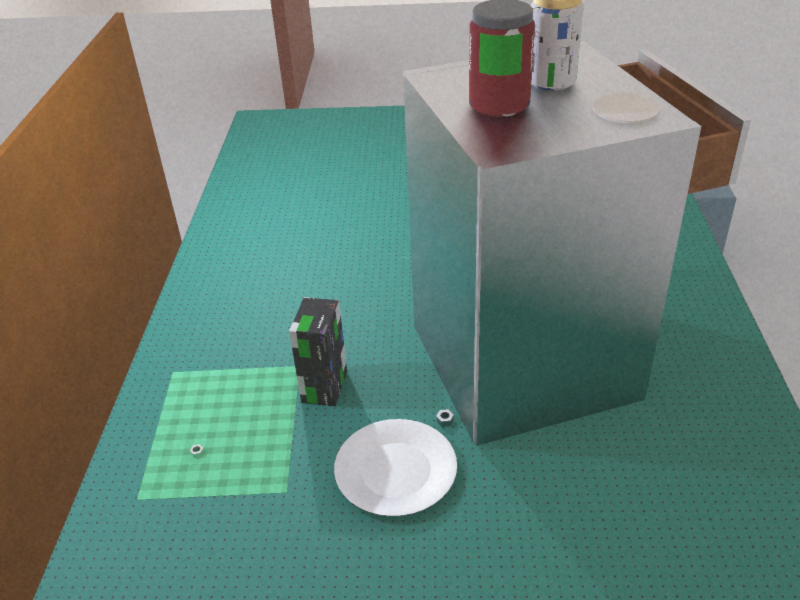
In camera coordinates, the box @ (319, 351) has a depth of 1.34 meters.
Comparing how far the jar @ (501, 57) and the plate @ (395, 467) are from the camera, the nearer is the jar.
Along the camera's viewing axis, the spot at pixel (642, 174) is 1.09 meters out.
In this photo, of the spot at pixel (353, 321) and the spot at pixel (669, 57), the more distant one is the spot at pixel (669, 57).
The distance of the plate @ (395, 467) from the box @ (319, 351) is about 0.23 meters.
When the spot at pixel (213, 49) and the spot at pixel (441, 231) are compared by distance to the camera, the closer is the spot at pixel (441, 231).
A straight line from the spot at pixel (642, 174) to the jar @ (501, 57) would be 0.25 meters long.
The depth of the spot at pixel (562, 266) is 1.15 meters.
